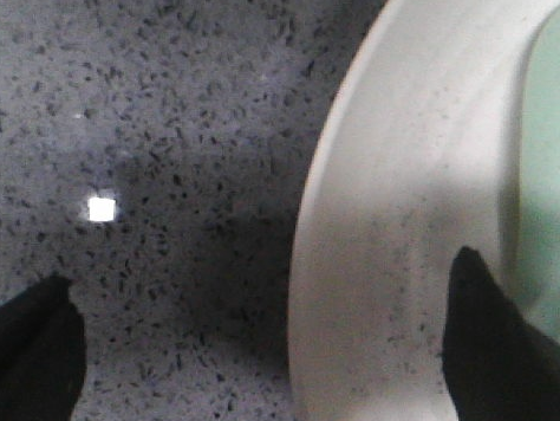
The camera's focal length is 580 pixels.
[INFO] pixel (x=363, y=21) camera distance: 0.136 m
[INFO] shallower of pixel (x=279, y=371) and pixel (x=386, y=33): pixel (x=386, y=33)
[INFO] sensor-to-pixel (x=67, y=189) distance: 0.141 m
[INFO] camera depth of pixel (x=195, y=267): 0.144 m
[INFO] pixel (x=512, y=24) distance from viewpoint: 0.126 m
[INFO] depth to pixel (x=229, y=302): 0.146 m
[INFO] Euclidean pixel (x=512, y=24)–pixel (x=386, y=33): 0.036 m
